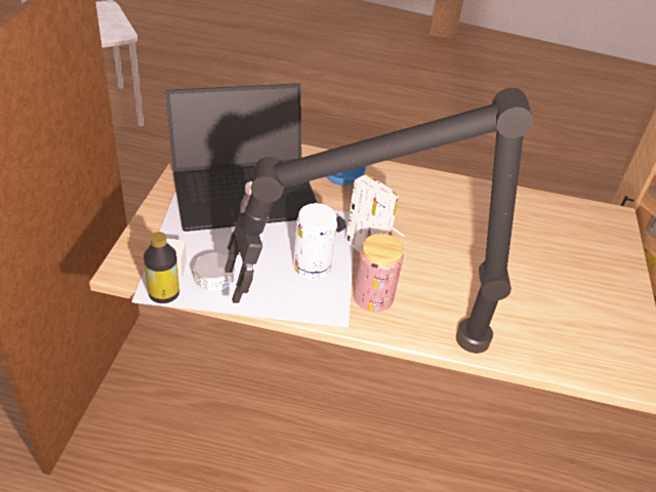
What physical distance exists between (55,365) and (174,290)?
72.6 centimetres

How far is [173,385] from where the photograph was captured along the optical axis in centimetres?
224.0

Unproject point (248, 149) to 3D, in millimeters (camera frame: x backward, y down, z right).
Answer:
(-1680, -238, -196)

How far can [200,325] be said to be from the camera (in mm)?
2439

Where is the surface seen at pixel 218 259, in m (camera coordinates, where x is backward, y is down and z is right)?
(-1.408, 0.029, -0.225)

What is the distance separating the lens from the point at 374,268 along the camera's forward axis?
1305mm

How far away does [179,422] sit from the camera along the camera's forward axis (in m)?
2.14

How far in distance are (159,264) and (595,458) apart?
1.61 metres

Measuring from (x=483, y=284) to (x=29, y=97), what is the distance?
1.04 meters

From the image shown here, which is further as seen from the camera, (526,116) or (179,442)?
(179,442)

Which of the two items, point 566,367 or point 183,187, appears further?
point 183,187

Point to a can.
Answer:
(212, 272)

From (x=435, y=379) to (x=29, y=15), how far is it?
5.435ft

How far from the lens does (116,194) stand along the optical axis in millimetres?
2034

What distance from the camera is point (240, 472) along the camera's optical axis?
2036 mm

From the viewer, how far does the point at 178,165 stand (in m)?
1.65

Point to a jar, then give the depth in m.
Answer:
(315,241), 1.361 m

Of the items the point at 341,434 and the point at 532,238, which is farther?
the point at 341,434

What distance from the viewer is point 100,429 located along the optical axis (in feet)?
6.88

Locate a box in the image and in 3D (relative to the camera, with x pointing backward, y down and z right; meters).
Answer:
[370, 210], at (-1.425, -0.074, 0.089)
